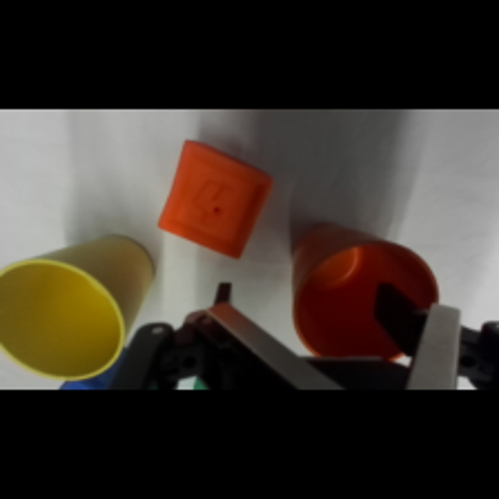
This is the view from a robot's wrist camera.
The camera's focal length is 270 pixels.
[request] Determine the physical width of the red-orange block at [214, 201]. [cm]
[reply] 5 centimeters
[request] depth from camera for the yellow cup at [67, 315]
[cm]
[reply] 20 centimeters
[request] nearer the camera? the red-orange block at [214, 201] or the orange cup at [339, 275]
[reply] The red-orange block
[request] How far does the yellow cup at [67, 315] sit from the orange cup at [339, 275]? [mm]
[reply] 213 millimeters
